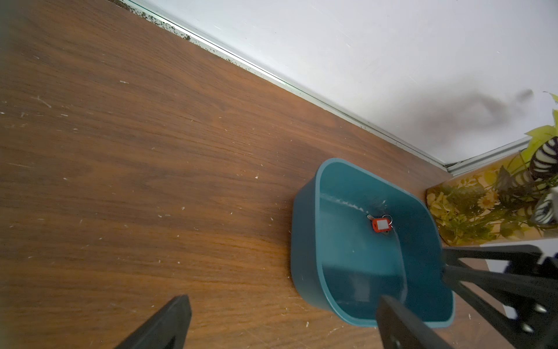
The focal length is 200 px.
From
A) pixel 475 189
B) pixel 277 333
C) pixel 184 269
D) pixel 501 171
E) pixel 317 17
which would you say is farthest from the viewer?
pixel 475 189

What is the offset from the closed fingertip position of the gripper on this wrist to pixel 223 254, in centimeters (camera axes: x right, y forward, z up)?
(-5.7, 10.6, -1.2)

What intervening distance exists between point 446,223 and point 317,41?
44.9cm

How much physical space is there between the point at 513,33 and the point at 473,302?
0.383 meters

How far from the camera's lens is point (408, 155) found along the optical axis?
521mm

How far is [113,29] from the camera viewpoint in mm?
225

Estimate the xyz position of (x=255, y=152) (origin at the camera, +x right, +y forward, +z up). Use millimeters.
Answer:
(-32, 267, 45)

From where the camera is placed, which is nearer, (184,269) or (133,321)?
(133,321)

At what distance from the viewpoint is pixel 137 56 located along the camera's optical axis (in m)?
0.228

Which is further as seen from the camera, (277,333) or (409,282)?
(409,282)

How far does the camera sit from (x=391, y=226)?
0.344 metres

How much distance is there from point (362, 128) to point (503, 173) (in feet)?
0.865

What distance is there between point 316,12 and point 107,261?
14.31 inches

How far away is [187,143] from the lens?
0.223 meters

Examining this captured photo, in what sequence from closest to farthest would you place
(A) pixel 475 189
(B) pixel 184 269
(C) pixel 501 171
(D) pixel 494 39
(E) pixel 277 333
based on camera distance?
(B) pixel 184 269, (E) pixel 277 333, (D) pixel 494 39, (C) pixel 501 171, (A) pixel 475 189

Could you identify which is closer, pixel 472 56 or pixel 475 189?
pixel 472 56

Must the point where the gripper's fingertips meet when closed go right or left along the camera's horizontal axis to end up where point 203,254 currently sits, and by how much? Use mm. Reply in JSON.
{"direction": "left", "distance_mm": 74}

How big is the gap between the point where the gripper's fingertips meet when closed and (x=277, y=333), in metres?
0.137

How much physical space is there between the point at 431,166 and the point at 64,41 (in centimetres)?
77.2

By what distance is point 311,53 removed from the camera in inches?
12.91

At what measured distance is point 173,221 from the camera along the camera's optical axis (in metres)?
0.188

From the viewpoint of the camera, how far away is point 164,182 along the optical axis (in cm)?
19.6

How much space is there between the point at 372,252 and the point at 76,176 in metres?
0.362

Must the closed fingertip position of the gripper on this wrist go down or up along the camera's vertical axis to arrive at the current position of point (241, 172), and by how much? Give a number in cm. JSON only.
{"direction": "up", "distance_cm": 6.8}

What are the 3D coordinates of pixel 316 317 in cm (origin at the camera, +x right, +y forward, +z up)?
(4.4, 22.9, -14.1)

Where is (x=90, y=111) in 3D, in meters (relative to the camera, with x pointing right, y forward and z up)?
(-0.178, 0.185, 0.068)

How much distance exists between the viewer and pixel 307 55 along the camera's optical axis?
13.01 inches
